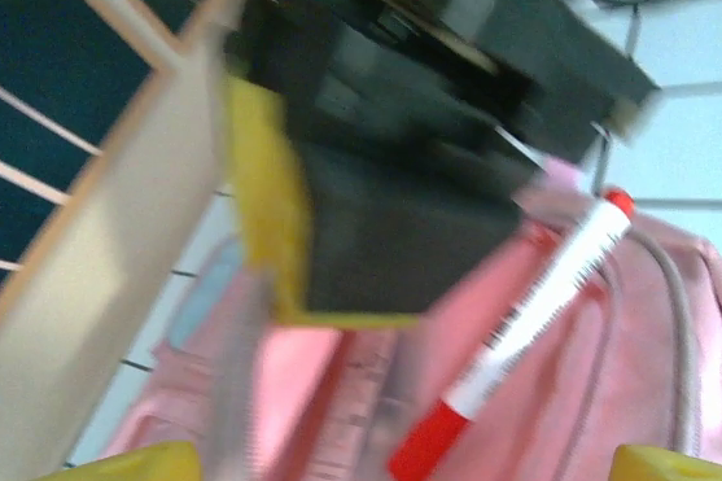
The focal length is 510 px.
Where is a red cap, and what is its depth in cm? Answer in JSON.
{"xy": [416, 459], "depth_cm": 21.0}
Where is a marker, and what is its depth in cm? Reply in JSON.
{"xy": [607, 223], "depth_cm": 19.3}
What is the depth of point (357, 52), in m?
0.08
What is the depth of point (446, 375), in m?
0.24
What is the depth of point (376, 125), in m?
0.09
